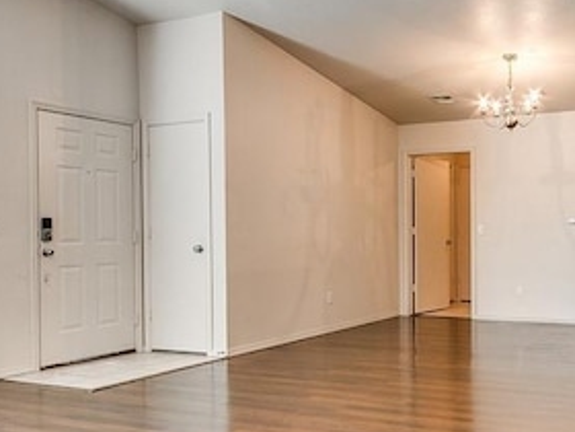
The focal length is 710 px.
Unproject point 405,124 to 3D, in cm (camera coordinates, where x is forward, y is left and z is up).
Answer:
(870, -149, 114)

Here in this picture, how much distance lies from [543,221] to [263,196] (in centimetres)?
332

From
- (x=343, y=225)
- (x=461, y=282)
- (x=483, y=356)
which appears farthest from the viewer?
(x=461, y=282)

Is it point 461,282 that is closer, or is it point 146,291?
point 146,291

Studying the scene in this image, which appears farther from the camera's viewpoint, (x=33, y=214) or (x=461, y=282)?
(x=461, y=282)

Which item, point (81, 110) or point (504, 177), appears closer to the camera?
point (81, 110)

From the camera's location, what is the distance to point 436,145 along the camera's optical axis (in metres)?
8.44

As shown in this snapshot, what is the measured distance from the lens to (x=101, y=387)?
507 cm

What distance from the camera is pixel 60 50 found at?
594 cm

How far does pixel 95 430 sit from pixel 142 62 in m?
3.53

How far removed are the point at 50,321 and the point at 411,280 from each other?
14.3 ft

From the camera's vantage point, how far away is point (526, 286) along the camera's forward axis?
7.77m

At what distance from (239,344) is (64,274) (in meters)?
1.47

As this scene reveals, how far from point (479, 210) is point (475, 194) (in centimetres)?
20

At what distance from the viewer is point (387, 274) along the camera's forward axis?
847 cm

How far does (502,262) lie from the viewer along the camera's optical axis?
7956 millimetres

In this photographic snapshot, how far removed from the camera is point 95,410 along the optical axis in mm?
4485

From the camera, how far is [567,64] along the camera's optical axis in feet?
20.6

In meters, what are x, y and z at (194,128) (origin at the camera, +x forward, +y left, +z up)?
(6.19, 0.75, 0.74)

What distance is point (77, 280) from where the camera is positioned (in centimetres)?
606

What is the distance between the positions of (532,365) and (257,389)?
2.10 m

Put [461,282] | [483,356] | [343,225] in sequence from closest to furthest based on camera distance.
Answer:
[483,356] < [343,225] < [461,282]

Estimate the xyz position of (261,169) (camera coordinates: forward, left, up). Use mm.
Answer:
(6396, 194, 412)
